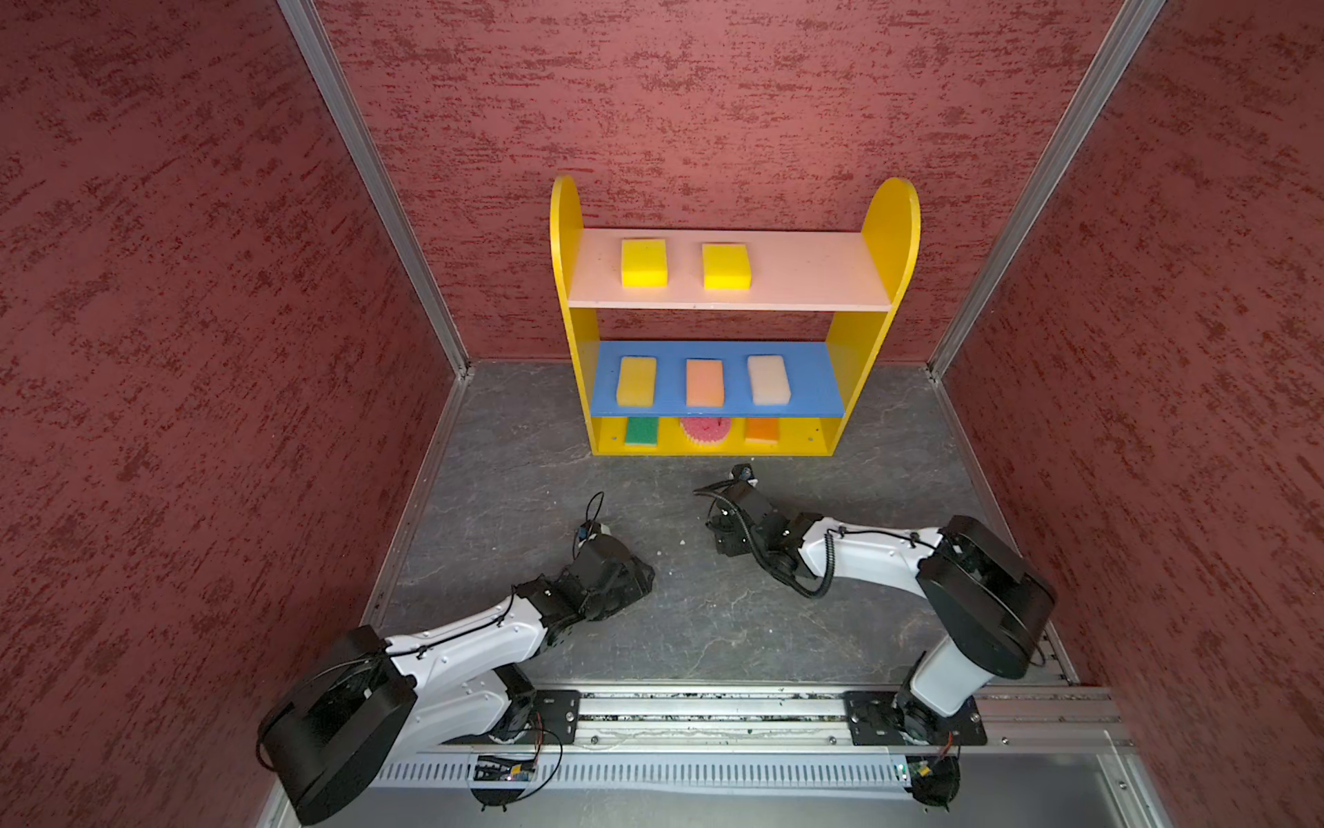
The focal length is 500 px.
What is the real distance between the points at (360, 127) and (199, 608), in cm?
75.1
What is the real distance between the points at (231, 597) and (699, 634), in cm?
64.8
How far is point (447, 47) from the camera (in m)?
0.762
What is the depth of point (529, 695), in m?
0.672
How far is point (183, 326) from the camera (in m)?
0.567
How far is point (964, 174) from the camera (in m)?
0.917
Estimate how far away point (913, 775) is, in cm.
72.0
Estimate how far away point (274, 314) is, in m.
0.698
